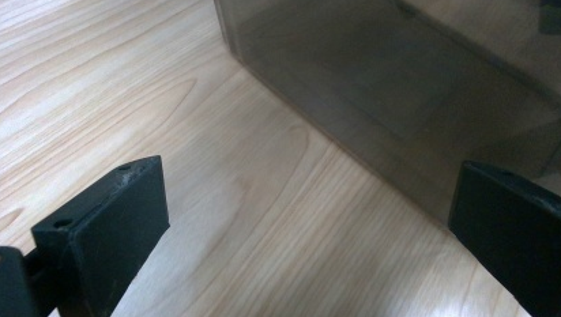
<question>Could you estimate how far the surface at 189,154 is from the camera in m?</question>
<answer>0.141 metres</answer>
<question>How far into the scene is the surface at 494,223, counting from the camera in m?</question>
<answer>0.074 metres</answer>
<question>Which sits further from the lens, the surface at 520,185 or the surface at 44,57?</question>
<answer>the surface at 44,57</answer>
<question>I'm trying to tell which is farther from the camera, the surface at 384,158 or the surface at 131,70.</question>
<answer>the surface at 131,70</answer>
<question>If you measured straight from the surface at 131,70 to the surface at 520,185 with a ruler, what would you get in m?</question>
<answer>0.177 metres</answer>
